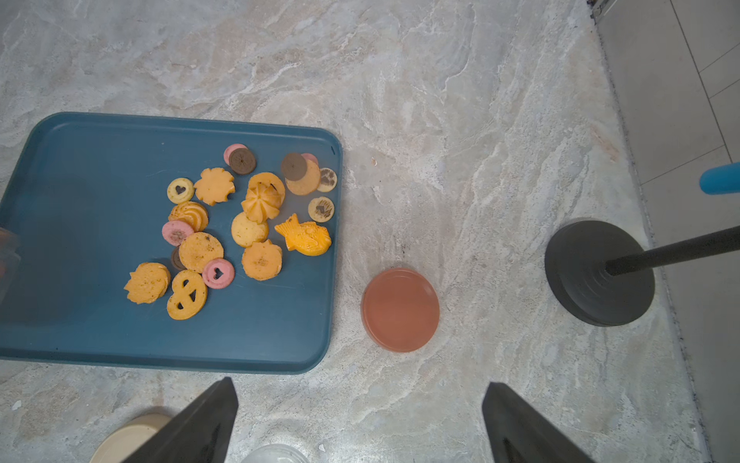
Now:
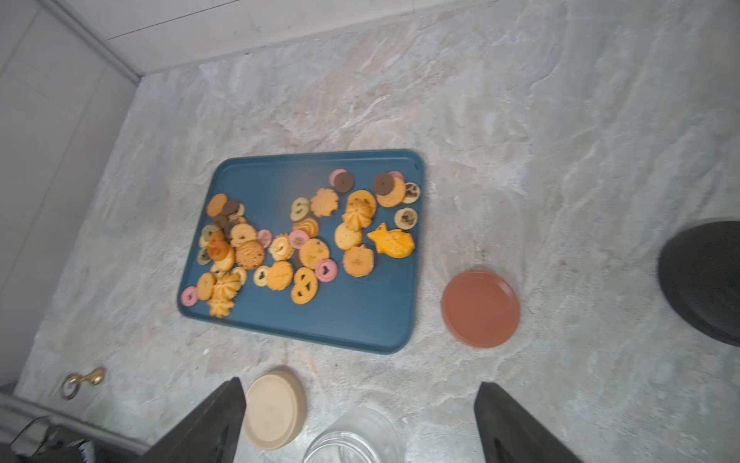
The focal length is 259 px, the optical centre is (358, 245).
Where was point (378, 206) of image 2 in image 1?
[288, 193]
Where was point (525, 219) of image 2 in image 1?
[442, 214]
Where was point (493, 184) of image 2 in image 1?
[412, 176]
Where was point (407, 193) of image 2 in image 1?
[322, 180]
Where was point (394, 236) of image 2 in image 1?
[307, 230]
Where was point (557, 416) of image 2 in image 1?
[471, 411]
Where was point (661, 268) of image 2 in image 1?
[547, 261]
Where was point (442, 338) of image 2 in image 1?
[362, 345]
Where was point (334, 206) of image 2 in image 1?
[230, 189]
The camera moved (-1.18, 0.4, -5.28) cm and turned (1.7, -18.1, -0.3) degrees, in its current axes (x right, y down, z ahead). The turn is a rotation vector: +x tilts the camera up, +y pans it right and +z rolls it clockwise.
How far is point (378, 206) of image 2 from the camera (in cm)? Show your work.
Same point in image 1: (288, 193)
Lens distortion: small
With the camera's turn undone = (288, 193) rotated by (-1.7, 18.1, 0.3) degrees = (372, 202)
Parallax in x = 372 - 378 = -6 px, too small to triangulate
Depth ≈ 38.4 cm
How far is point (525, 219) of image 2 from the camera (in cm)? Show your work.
Same point in image 1: (442, 214)
Lens distortion: small
With the camera's turn undone = (442, 214) rotated by (-1.7, 18.1, 0.3) degrees = (546, 218)
Parallax in x = 546 - 525 = 21 px
Pixels from centre = 546 - 358 = 188 px
Depth = (focal length * move right - pixels from centre * move ahead) / parallax = (259 * (-1.18) - 188 * (-5.28)) / 21 = (-305.62 - (-992.64)) / 21 = 687.02 / 21 = 32.7 cm
